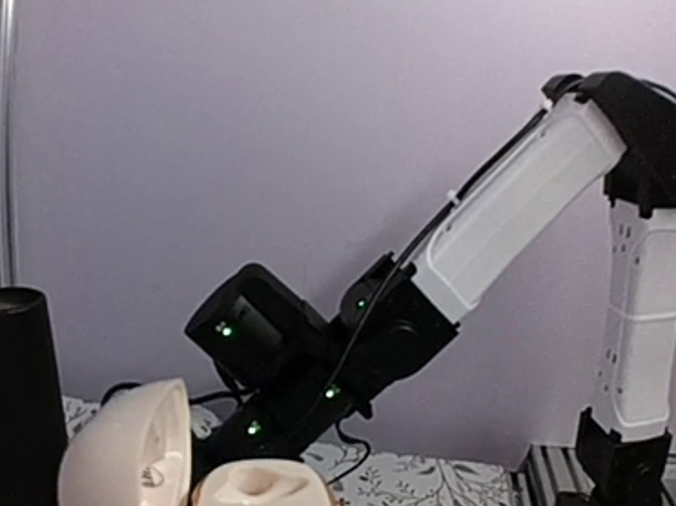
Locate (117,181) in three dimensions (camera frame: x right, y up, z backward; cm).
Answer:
(-27.6, 9.3, -74.5)

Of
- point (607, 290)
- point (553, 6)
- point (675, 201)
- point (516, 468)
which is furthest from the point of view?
point (516, 468)

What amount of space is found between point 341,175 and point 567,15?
0.319 metres

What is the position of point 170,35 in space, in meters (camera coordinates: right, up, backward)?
(-0.196, 0.265, -0.699)

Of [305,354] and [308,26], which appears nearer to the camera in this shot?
[305,354]

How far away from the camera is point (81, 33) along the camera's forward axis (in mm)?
713

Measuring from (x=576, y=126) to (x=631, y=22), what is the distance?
0.336 metres

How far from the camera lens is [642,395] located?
0.458 m

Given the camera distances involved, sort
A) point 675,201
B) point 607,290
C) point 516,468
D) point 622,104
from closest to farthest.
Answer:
point 622,104 < point 675,201 < point 607,290 < point 516,468

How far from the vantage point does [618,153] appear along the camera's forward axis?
401 mm

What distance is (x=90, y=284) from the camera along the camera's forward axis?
0.779 m

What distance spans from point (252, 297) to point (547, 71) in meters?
0.446

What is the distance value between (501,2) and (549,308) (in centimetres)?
35.2

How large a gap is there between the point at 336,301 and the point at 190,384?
230mm

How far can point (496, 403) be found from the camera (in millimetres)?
740

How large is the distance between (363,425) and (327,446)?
0.231 ft

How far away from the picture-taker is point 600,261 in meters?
0.686

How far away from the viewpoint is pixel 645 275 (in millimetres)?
431

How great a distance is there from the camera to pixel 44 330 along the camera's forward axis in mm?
488

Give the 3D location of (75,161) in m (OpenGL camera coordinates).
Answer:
(-0.336, 0.122, -0.748)

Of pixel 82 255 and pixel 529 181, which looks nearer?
pixel 529 181

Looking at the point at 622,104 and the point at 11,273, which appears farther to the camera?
the point at 11,273

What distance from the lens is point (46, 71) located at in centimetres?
73.0
